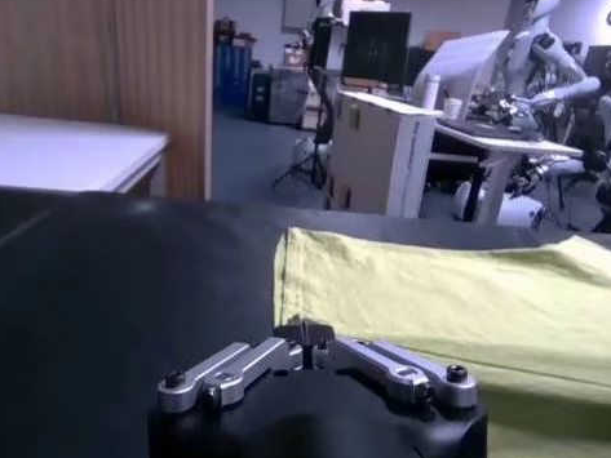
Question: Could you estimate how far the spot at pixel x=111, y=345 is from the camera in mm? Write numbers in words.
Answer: Three hundred fifteen millimetres.

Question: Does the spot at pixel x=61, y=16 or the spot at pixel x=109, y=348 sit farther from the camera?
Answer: The spot at pixel x=61, y=16.

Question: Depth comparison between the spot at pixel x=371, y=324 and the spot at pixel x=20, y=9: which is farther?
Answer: The spot at pixel x=20, y=9.

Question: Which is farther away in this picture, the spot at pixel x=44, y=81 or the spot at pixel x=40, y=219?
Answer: The spot at pixel x=44, y=81.

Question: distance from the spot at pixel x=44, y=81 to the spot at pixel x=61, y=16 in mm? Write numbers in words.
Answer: One hundred ninety-nine millimetres.

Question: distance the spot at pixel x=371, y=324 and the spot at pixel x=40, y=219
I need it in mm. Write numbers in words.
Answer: Four hundred twelve millimetres.

